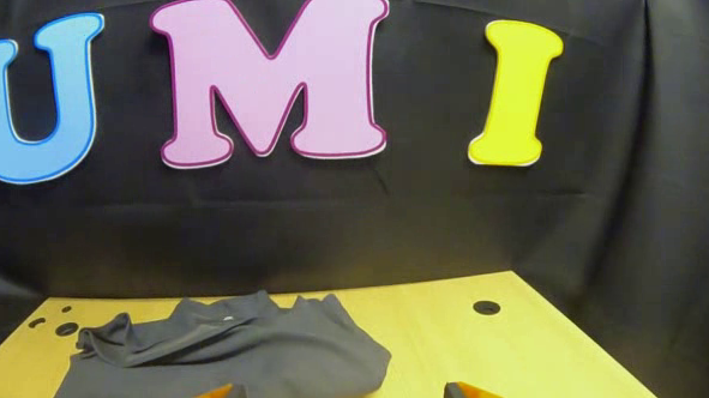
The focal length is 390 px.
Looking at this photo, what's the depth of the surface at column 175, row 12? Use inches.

18.8 in.

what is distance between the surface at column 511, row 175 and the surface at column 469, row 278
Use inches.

11.1 in.

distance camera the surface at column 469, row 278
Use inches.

32.5 in.

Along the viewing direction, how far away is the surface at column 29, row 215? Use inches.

21.4 in.

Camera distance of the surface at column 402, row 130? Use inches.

25.1 in.

